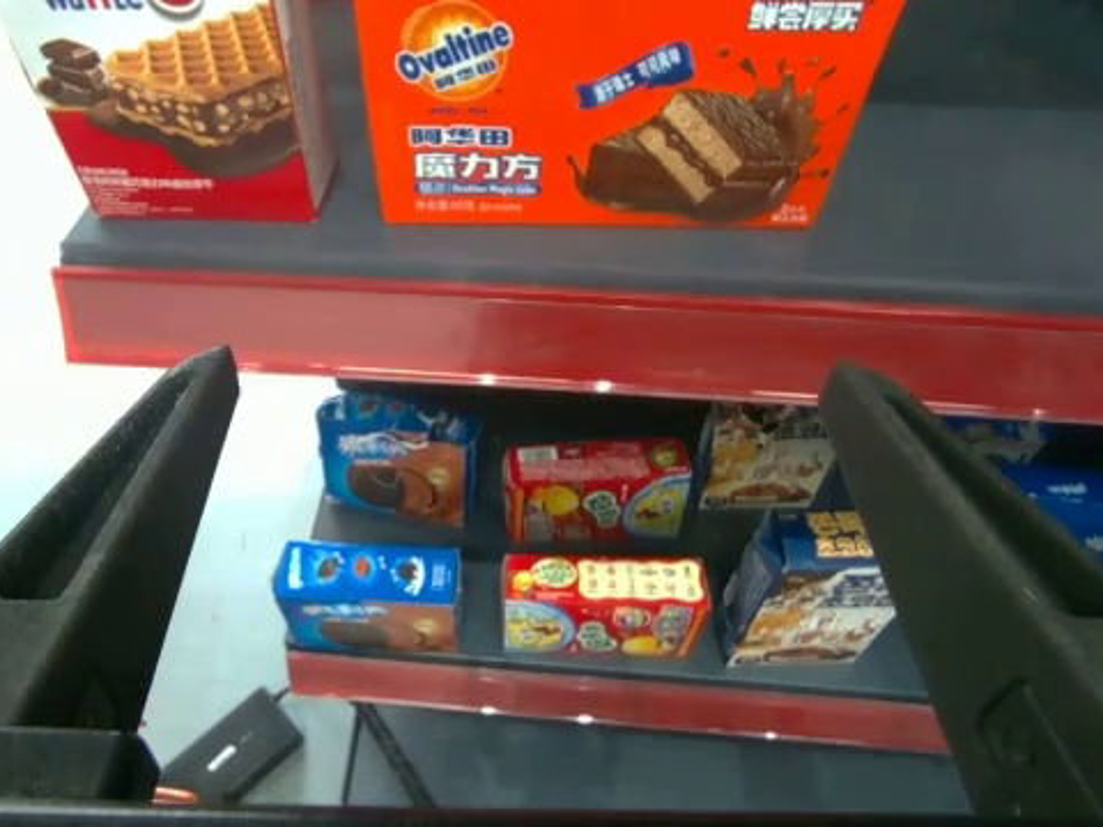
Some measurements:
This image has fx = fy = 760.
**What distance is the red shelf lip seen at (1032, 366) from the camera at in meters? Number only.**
0.250

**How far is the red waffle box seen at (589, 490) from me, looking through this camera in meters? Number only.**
0.552

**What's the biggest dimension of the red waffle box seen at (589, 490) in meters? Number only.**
0.133

